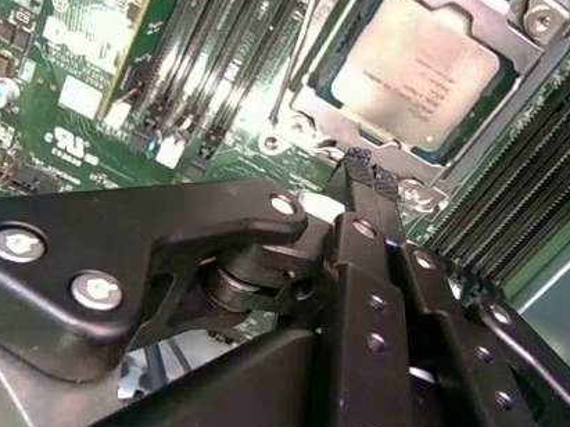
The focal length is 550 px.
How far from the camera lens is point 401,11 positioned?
16.7 cm

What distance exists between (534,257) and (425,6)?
0.349ft

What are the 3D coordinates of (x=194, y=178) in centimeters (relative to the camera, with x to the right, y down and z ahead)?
(-3.4, -1.3, 21.2)

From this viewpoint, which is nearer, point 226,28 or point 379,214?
point 379,214

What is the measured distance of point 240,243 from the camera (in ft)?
0.344

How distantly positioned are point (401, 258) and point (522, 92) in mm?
93

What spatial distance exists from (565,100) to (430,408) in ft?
0.442

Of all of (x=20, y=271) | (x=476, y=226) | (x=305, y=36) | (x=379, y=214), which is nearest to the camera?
(x=20, y=271)

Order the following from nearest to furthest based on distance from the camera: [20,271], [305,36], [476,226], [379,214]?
1. [20,271]
2. [379,214]
3. [305,36]
4. [476,226]

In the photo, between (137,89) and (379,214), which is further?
(137,89)

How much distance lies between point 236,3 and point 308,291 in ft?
0.342

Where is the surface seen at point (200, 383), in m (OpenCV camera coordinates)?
(-0.011, 0.022, 0.070)

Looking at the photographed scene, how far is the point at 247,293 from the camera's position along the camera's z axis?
10.9 centimetres

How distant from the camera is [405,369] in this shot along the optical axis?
0.080m

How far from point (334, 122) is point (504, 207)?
72 millimetres

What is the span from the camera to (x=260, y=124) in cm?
19.7

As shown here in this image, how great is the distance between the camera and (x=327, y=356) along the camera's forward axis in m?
0.078

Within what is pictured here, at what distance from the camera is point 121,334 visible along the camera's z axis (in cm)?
6.9

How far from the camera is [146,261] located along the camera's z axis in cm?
8.1

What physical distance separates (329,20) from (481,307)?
0.105 metres

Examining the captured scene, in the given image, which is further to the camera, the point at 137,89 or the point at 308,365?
the point at 137,89

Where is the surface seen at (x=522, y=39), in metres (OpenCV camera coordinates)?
(0.073, -0.053, 0.166)

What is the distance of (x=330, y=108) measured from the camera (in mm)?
185
